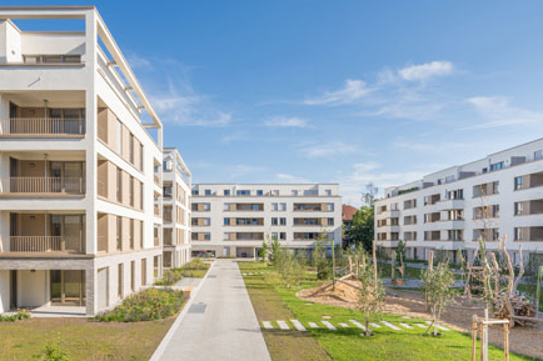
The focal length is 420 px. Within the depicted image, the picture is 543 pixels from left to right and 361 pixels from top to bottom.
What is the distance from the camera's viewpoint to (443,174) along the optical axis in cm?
7361

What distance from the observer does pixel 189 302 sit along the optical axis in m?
24.7

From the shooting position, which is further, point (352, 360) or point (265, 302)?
point (265, 302)

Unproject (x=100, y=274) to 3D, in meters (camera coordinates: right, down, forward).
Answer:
(-9.54, 5.23, 22.18)

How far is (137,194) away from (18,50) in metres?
12.3

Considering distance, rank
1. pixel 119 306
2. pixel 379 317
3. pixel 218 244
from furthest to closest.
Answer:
pixel 218 244
pixel 119 306
pixel 379 317

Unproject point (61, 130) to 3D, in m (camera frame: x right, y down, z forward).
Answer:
(-11.58, -2.75, 22.09)

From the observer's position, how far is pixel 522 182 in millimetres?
49361

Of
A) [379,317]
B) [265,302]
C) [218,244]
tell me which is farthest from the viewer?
[218,244]

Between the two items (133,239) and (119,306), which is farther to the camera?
(133,239)

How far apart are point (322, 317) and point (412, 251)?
57.8 metres

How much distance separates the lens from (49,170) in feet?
72.9

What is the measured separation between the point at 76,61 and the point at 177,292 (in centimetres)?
1515

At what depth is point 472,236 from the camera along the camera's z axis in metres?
57.0

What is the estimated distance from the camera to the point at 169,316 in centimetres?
2025

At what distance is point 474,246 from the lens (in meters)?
54.5

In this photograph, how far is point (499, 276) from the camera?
19.8 m

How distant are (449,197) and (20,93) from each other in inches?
2277

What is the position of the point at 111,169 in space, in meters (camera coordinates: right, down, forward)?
(-9.26, -0.64, 23.36)

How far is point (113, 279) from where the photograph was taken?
2293 cm

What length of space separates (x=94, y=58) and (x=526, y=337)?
22.8m

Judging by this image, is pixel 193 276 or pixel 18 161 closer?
pixel 18 161

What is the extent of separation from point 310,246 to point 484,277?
61883mm
